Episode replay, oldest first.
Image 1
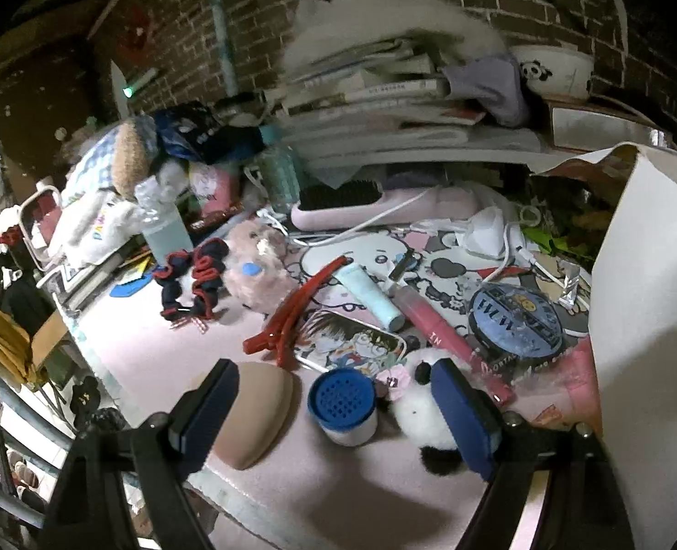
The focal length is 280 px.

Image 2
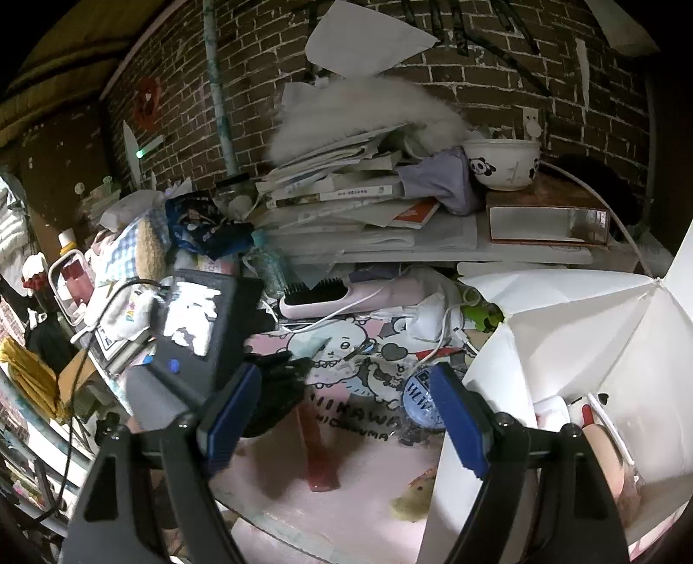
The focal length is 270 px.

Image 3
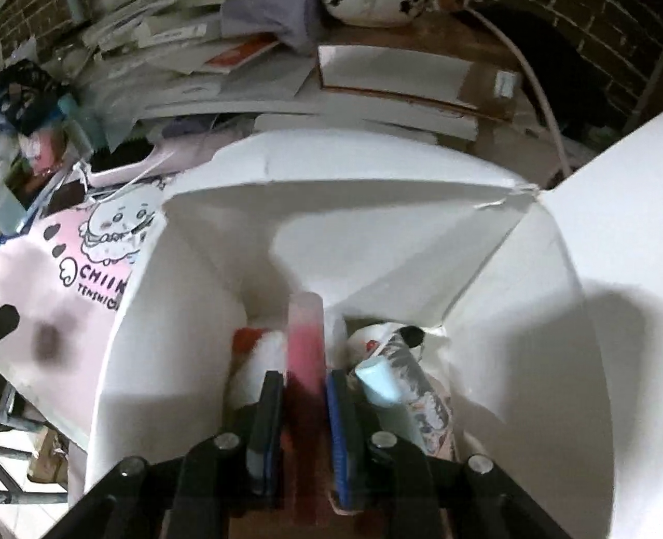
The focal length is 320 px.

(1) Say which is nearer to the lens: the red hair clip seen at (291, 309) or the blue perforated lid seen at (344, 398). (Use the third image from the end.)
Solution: The blue perforated lid is in front.
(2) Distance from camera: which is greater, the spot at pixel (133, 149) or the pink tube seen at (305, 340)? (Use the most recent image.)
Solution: The more distant is the spot at pixel (133, 149).
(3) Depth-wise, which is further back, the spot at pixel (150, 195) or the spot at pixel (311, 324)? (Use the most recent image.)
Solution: The spot at pixel (150, 195).
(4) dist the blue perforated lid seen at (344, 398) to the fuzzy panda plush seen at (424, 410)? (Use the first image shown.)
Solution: Close to 3.7cm.
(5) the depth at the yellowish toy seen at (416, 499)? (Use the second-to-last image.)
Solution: Looks like 15.0cm.
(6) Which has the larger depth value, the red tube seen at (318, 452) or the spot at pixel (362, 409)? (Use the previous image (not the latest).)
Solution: The spot at pixel (362, 409), it's more distant.
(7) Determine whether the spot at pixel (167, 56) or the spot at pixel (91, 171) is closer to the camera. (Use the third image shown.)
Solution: It looks like the spot at pixel (167, 56) is nearer.
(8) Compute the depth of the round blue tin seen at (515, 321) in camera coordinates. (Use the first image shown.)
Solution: Depth: 14.3cm.
